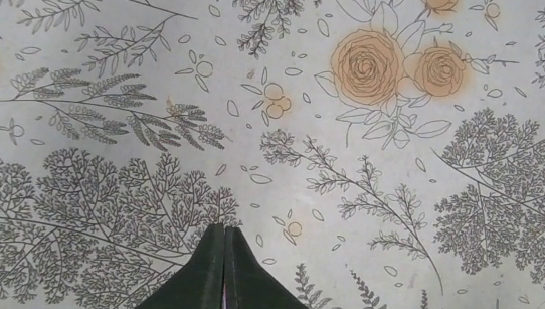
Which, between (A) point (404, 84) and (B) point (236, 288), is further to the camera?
(A) point (404, 84)

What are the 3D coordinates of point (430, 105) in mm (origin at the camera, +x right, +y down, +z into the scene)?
(84, -26, 241)

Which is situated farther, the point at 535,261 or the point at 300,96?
the point at 535,261

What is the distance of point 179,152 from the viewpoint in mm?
217

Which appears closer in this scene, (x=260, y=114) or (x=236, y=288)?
(x=236, y=288)

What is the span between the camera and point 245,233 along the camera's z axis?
0.223 m

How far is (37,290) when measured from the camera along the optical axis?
20.4 centimetres

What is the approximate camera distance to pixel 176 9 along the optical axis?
0.709 feet

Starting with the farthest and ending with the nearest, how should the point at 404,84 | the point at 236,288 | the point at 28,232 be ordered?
the point at 404,84 > the point at 28,232 > the point at 236,288

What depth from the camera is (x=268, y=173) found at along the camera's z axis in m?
0.225

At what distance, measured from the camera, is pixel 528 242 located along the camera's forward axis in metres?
0.253

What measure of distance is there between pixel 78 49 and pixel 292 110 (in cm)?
11.1

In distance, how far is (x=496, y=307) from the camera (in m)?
0.250

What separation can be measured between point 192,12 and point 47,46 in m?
0.073

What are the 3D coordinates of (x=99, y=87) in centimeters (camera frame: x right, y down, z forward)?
(-8.6, -3.3, 20.9)

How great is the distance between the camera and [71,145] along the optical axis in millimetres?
207

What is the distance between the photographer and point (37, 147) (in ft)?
0.668

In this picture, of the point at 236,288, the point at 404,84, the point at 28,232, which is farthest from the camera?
the point at 404,84

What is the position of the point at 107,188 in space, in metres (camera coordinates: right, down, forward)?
(-0.083, 0.017, 0.210)

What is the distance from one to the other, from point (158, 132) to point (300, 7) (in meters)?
0.097

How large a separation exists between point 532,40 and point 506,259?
12.1 cm

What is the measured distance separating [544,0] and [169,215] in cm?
23.3

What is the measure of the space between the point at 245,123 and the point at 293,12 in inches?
2.42
